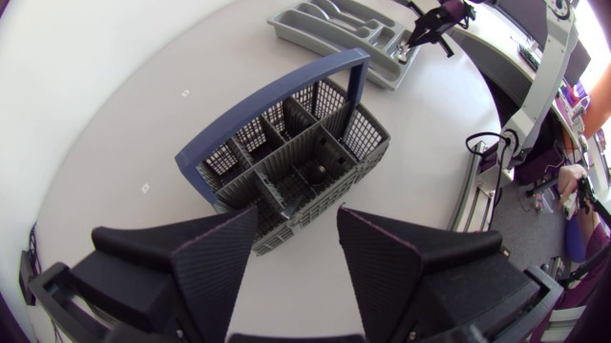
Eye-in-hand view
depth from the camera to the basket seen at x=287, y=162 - 0.303 m
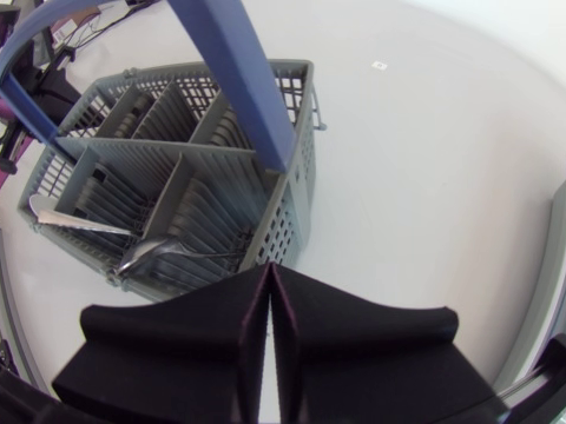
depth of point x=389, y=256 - 0.205 m
